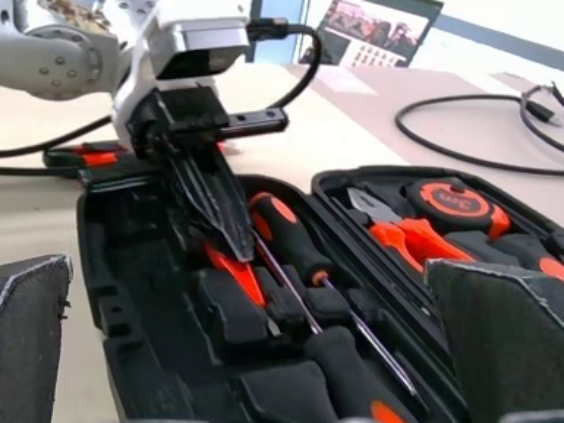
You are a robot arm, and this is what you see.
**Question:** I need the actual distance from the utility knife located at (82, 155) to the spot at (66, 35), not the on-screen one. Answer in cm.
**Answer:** 9.0 cm

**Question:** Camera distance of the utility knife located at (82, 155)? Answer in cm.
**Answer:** 38.9 cm

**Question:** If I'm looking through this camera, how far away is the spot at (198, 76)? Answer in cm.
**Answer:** 31.6 cm

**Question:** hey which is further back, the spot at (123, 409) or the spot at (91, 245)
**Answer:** the spot at (91, 245)

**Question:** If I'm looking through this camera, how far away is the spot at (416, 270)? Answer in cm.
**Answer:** 30.5 cm

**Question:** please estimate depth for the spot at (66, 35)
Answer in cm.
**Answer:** 32.5 cm

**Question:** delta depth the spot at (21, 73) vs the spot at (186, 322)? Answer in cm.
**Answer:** 6.1 cm

